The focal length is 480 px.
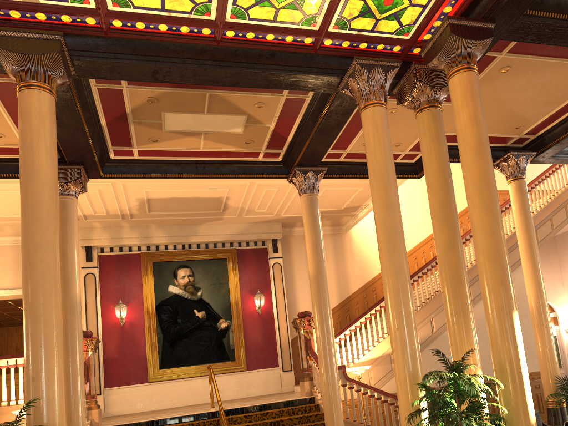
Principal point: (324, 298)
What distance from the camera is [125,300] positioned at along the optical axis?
12599 millimetres

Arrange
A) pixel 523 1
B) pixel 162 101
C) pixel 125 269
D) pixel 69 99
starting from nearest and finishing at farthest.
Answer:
1. pixel 523 1
2. pixel 69 99
3. pixel 162 101
4. pixel 125 269

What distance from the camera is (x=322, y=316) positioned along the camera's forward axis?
8908 mm

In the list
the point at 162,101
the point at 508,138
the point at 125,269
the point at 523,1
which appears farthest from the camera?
the point at 125,269

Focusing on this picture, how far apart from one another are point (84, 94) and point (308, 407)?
6412mm

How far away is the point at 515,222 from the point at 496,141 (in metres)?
1.71

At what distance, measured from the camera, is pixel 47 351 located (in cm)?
468

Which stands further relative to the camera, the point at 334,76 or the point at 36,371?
the point at 334,76

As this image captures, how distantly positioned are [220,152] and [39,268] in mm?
4808

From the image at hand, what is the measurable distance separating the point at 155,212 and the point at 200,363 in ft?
13.3

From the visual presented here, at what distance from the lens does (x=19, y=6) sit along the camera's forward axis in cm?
498

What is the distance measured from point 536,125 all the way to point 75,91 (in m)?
7.95

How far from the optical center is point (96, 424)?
28.3 ft

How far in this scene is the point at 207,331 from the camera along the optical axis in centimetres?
1307

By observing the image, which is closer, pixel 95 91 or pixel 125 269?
pixel 95 91

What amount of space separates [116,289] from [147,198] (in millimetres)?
3009

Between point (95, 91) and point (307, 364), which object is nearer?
point (95, 91)

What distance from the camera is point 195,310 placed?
13.1 meters

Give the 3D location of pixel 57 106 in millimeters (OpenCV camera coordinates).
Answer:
(-3503, -2531, 6334)

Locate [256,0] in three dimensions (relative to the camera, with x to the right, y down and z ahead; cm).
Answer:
(-77, -331, 535)

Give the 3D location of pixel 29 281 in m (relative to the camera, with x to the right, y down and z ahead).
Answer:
(-2.88, -0.17, 4.74)

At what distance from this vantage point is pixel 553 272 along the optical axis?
17122 millimetres

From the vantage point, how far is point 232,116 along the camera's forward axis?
769 cm
